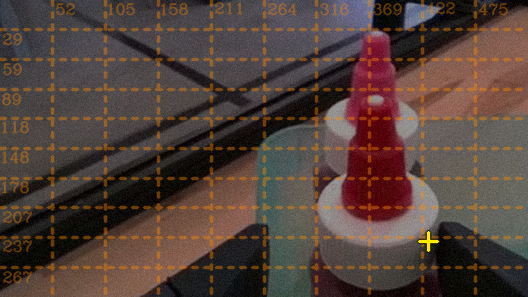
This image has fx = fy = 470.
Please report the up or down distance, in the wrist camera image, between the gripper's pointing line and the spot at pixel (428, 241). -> 5 mm up
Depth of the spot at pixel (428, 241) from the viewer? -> ~101 mm
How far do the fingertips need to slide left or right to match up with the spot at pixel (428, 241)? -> 15 mm to the right
